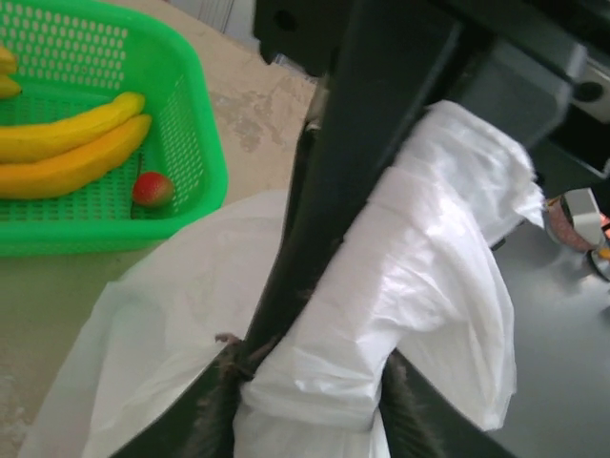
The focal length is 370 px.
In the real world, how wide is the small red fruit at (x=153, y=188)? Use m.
0.037 metres
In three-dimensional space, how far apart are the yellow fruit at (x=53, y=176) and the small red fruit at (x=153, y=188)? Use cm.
8.2 centimetres
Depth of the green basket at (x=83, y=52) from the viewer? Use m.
0.384 metres
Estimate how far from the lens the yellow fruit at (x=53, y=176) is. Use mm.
321 millimetres
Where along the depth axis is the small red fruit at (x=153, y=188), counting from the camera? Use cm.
35.7 centimetres
